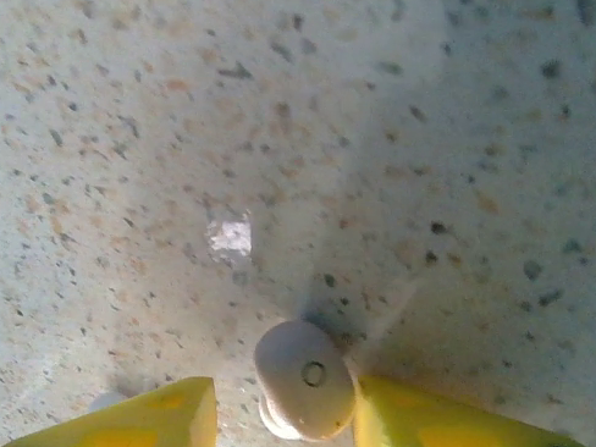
Distance from the desk at <250, 72> to the pale earbud at <305, 379>, in inches? A rough figure will do. Reply in plain English.
The distance is about 2 inches.
distance from camera to the desk at <250, 72>, in inches? A rough figure will do. Reply in plain English.
3 inches, roughly.
Depth estimate for pixel <101, 425>, please. Measure in inches. A rough figure will do. Reply in plain English.
3 inches, roughly.
How far into the scene is the pale earbud at <305, 379>, counting from the camera, in inches? A rough figure will do. Reply in plain English.
Its depth is about 3 inches.
In terms of distance from the camera, does pixel <564, 53> exceed pixel <269, 359>? Yes or no?
No.
What depth would a depth sensor at the camera report for pixel <23, 76>, in inches? A rough figure will do. Reply in plain English.
Pixel <23, 76> sits about 3 inches away.
